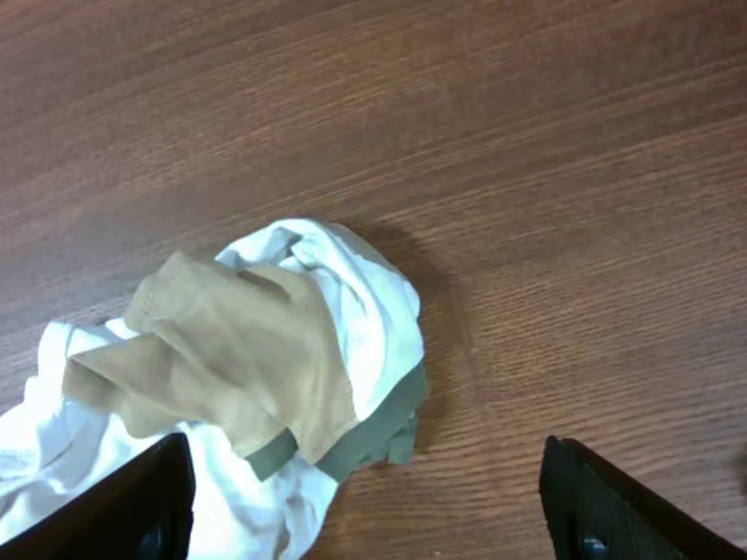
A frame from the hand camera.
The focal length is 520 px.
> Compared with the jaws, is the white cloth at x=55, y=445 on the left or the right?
Left.
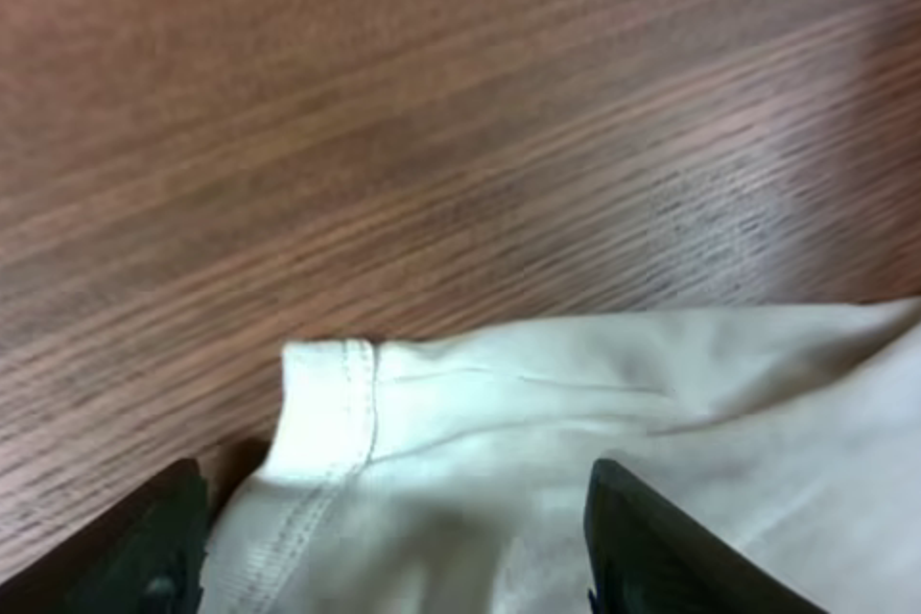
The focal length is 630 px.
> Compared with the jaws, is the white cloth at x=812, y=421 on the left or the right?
Right.
